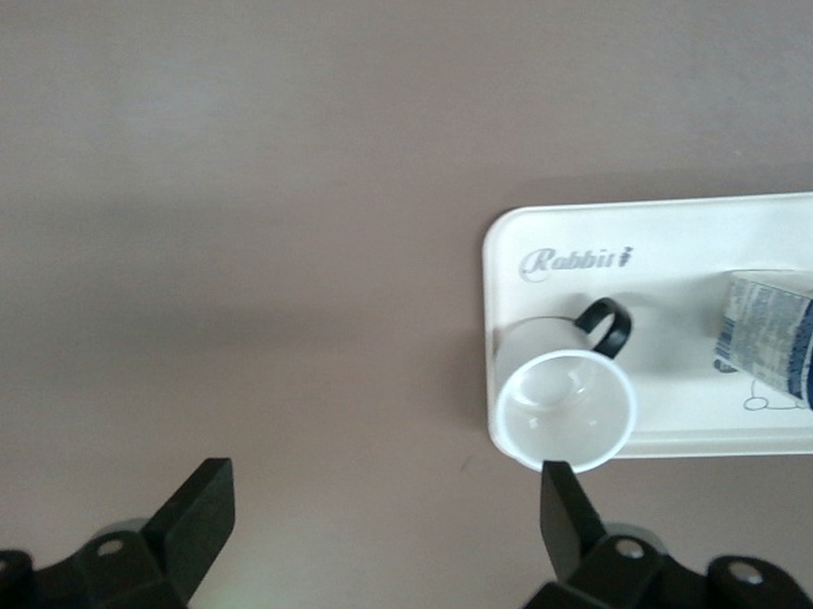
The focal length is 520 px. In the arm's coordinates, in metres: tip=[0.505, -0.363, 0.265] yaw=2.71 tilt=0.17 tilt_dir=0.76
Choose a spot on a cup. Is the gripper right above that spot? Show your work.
Cup: pixel (566, 411)
Going straight down, the gripper lands at: (427, 286)
Error right in the picture ~ 0.117 m
Error up in the picture ~ -0.107 m
Picture right, in the arm's axes = (cos(yaw), sin(yaw)) = (cos(2.71), sin(2.71)) = (-0.908, 0.418)
Picture up, in the arm's axes = (-sin(yaw), cos(yaw)) = (-0.418, -0.908)
Move = error right * picture right + error up * picture up = 0.117 * (-0.908, 0.418) + (-0.107) * (-0.418, -0.908) = (-0.062, 0.146) m
New position = tip + move = (0.505, -0.363) + (-0.062, 0.146) = (0.443, -0.217) m
Length of the move = sqrt((-0.062)**2 + 0.146**2) = 0.159 m
Lined up (within 0.02 m)? 0.159 >= 0.02, so no
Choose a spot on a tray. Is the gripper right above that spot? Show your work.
Tray: pixel (685, 251)
Going straight down, the gripper lands at: (427, 286)
Error right in the picture ~ 0.202 m
Error up in the picture ~ 0.029 m
Picture right, in the arm's axes = (cos(yaw), sin(yaw)) = (cos(2.71), sin(2.71)) = (-0.908, 0.418)
Picture up, in the arm's axes = (-sin(yaw), cos(yaw)) = (-0.418, -0.908)
Move = error right * picture right + error up * picture up = 0.202 * (-0.908, 0.418) + 0.029 * (-0.418, -0.908) = (-0.196, 0.058) m
New position = tip + move = (0.505, -0.363) + (-0.196, 0.058) = (0.309, -0.305) m
Length of the move = sqrt((-0.196)**2 + 0.058**2) = 0.204 m
Lined up (within 0.02 m)? 0.204 >= 0.02, so no
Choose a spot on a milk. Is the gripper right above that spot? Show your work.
Milk: pixel (792, 353)
Going straight down, the gripper lands at: (427, 286)
Error right in the picture ~ 0.232 m
Error up in the picture ~ -0.019 m
Picture right, in the arm's axes = (cos(yaw), sin(yaw)) = (cos(2.71), sin(2.71)) = (-0.908, 0.418)
Picture up, in the arm's axes = (-sin(yaw), cos(yaw)) = (-0.418, -0.908)
Move = error right * picture right + error up * picture up = 0.232 * (-0.908, 0.418) + (-0.019) * (-0.418, -0.908) = (-0.203, 0.114) m
New position = tip + move = (0.505, -0.363) + (-0.203, 0.114) = (0.302, -0.249) m
Length of the move = sqrt((-0.203)**2 + 0.114**2) = 0.233 m
Lined up (within 0.02 m)? 0.233 >= 0.02, so no
